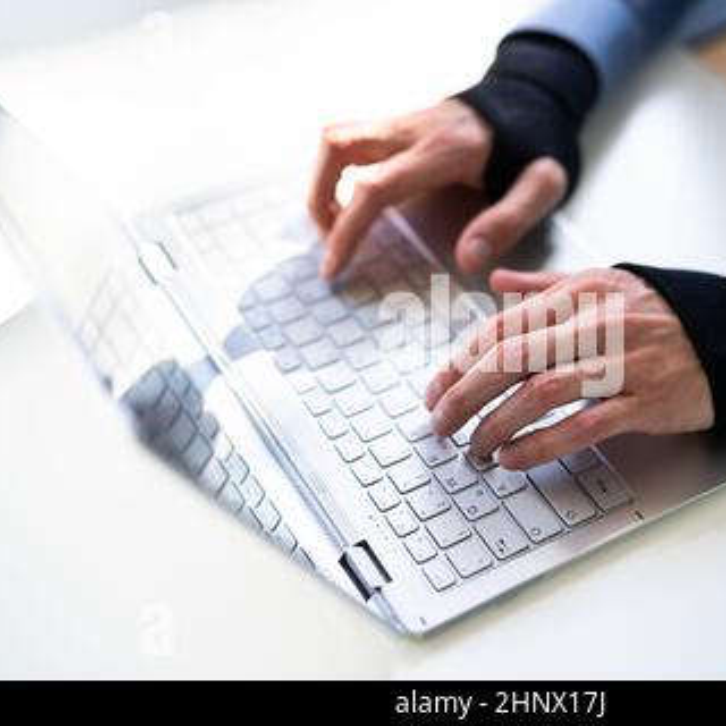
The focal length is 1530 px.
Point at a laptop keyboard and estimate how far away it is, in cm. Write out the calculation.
Position in the image: (386, 389)
Endpoints: (218, 203), (532, 547)
Size in the image = √((532 − 218)² + (547 − 203)²) = 466 px
Actual size ≈ 25.0 cm
Depth = focal length × actual size / size in the image = 1530 × 25.0 / 466 = 82.1 cm
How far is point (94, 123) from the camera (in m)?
0.966
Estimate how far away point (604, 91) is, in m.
1.025
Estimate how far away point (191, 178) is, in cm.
94.2
